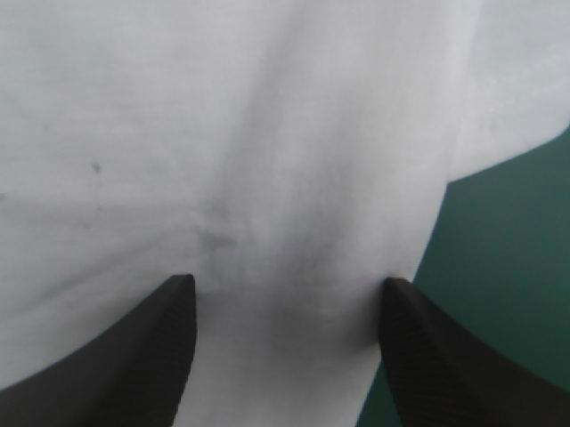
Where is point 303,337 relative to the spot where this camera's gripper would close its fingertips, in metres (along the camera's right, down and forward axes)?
(0.005, 0.012, 0.013)

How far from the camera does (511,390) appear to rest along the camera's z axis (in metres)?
0.07

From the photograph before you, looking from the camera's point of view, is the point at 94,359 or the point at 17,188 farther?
the point at 17,188

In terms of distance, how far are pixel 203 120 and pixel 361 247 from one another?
0.188 feet

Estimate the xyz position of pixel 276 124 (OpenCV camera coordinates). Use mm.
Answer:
(-2, -18, 117)

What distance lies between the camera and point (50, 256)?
12.4cm

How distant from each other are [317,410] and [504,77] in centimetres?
11.4

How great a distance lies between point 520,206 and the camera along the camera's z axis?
12.7cm

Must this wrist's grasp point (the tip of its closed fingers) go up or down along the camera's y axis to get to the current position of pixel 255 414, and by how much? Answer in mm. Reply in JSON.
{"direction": "down", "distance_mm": 38}

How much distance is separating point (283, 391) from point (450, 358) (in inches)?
2.91

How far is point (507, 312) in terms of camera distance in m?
0.14

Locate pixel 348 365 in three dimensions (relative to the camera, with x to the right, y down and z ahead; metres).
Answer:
(0.020, 0.054, 0.138)

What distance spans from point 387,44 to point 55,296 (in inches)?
4.56

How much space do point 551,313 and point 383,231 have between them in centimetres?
6.1

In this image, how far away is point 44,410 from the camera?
61 mm

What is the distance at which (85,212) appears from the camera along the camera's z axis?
0.12 m

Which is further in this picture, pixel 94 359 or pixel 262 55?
pixel 262 55

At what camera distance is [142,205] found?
12.2 cm

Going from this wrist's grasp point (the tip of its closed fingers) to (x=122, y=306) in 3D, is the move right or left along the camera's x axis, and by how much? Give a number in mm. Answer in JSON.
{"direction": "left", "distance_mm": 49}

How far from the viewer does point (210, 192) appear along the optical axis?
0.398ft

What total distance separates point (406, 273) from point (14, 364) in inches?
4.72

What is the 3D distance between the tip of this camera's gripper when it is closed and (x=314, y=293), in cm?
1.2

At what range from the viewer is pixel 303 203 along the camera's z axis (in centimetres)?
12.4

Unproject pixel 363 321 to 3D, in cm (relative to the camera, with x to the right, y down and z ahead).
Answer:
(2.4, 3.9, 13.4)
